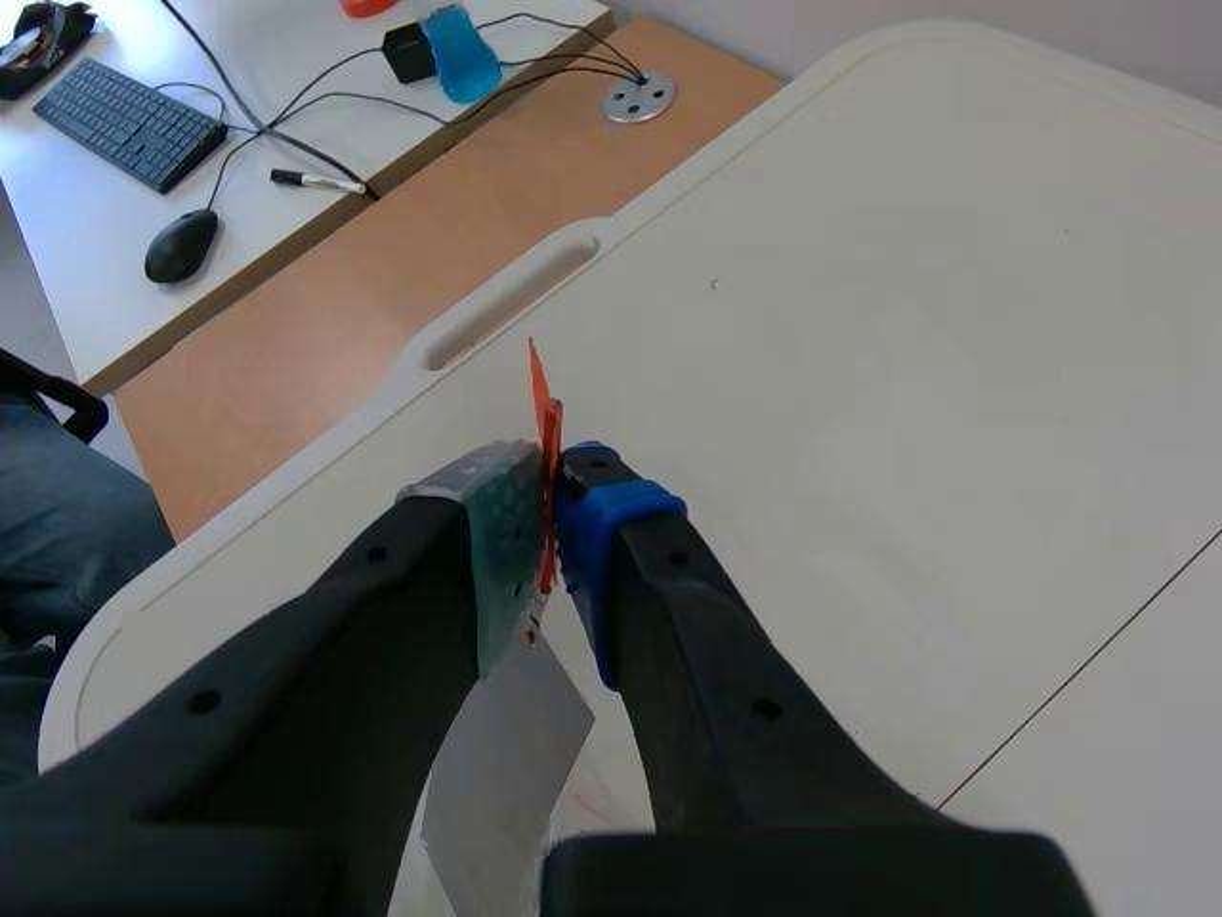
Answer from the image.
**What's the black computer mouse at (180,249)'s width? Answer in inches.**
approx. 2.1 inches

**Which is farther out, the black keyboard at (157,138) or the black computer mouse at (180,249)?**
the black keyboard

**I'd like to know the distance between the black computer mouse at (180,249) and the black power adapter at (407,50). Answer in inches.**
approx. 13.0 inches

